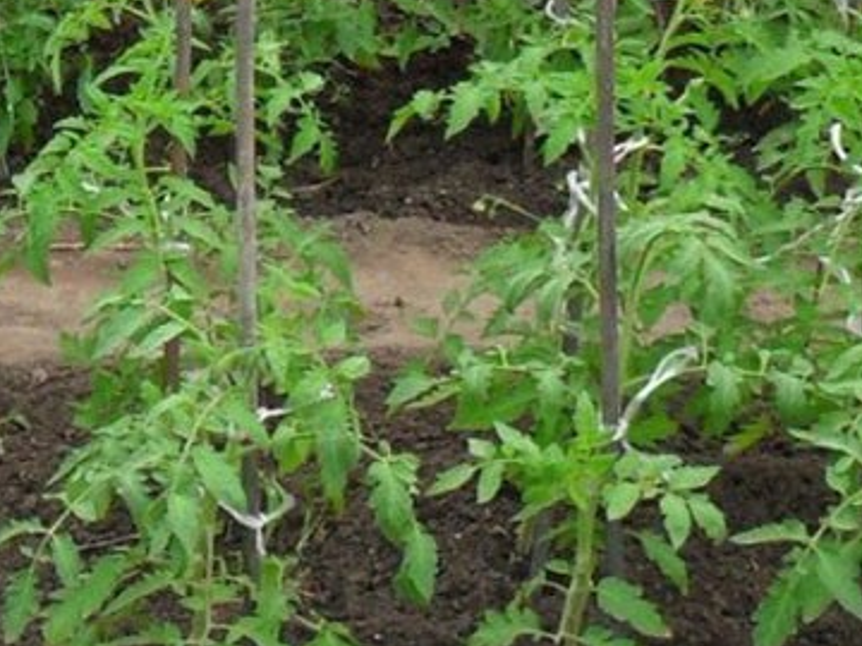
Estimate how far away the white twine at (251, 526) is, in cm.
344.5
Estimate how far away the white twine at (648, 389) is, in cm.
343.8
